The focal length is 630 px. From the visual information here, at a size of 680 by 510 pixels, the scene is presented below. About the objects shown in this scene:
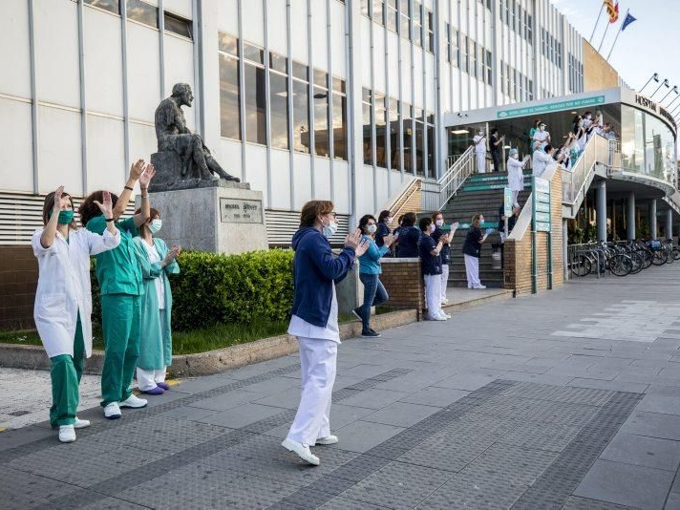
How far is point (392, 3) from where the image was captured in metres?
22.8

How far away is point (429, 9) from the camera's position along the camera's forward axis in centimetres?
2513

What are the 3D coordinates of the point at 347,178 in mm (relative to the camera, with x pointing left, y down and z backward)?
(-227, -2468, -20083)

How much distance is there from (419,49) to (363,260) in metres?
17.0

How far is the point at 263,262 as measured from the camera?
8923mm

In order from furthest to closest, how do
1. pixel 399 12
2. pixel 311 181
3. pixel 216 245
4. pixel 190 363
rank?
pixel 399 12 → pixel 311 181 → pixel 216 245 → pixel 190 363

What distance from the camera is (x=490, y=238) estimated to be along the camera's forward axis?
725 inches

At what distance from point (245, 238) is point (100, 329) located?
2.58m

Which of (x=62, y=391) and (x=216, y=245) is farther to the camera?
(x=216, y=245)

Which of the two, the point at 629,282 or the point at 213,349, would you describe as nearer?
the point at 213,349

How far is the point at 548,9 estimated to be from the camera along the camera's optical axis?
38.9m

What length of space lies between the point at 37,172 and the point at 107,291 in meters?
7.15

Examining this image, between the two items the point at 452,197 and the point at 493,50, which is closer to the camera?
the point at 452,197

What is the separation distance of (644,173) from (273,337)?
25464 mm

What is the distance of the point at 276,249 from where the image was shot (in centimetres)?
992

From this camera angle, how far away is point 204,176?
9.75m

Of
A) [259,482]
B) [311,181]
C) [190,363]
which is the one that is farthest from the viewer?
[311,181]

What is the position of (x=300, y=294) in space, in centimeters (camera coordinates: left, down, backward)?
(28, 28, -437)

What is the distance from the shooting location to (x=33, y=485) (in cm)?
386

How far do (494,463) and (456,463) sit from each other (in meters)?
0.25

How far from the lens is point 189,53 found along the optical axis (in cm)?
1464

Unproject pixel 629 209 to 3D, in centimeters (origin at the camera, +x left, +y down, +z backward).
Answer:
(-1530, -240, -3325)

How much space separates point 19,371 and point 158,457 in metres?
4.24
